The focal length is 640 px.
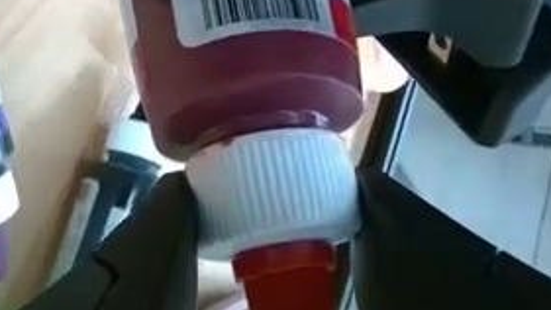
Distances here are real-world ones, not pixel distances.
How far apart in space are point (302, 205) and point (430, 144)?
2.901 metres

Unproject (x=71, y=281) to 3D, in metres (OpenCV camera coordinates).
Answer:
(-0.022, 0.013, 0.068)

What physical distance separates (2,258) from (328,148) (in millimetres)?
166

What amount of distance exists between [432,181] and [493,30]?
2.912 m

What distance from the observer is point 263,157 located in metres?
0.089

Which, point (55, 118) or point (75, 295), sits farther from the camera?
point (55, 118)

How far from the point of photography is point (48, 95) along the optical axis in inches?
9.78

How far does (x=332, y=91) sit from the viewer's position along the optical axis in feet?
0.299

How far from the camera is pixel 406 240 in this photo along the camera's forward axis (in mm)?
81

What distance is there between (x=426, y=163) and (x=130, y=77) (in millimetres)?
2711

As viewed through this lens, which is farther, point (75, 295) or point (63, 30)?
point (63, 30)

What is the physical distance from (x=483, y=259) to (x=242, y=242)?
0.033 metres

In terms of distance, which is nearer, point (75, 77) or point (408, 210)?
point (408, 210)

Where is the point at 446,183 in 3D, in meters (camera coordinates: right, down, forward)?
(0.801, 0.127, 3.107)

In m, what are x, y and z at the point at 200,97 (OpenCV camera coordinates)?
(-0.010, -0.008, 0.087)

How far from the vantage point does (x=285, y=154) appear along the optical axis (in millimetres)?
90

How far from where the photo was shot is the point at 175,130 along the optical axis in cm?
9.1

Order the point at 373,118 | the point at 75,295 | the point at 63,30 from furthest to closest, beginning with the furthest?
the point at 373,118
the point at 63,30
the point at 75,295

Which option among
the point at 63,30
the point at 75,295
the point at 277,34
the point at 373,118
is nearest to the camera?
the point at 75,295

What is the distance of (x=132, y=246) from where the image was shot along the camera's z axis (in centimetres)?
7.7

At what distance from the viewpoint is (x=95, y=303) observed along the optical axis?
64mm

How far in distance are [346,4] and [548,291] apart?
0.165ft

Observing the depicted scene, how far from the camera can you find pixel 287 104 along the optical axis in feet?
0.297
